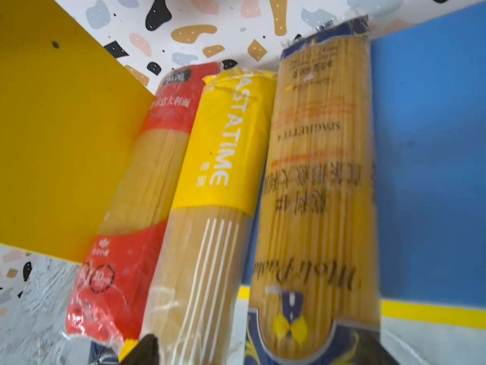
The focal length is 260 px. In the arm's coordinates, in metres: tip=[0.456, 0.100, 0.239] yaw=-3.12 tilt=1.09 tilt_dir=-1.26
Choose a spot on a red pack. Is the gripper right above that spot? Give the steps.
Red pack: pixel (117, 272)
Going straight down, the gripper lands at: (297, 352)
Error right in the picture ≈ -0.147 m
Error up in the picture ≈ 0.057 m
Picture right, in the arm's axes = (cos(yaw), sin(yaw)) = (cos(-3.12), sin(-3.12)) = (-1.000, -0.022)
Picture up, in the arm's axes = (-sin(yaw), cos(yaw)) = (0.022, -1.000)
Move = error right × picture right + error up × picture up = -0.147 × (-1.000, -0.022) + 0.057 × (0.022, -1.000) = (0.148, -0.054) m
New position = tip + move = (0.456, 0.100) + (0.148, -0.054) = (0.604, 0.046) m
Distance to move = √(0.148² + (-0.054)²) = 0.158 m
Lined up (within 0.02 m)? 0.158 ≥ 0.02, so no
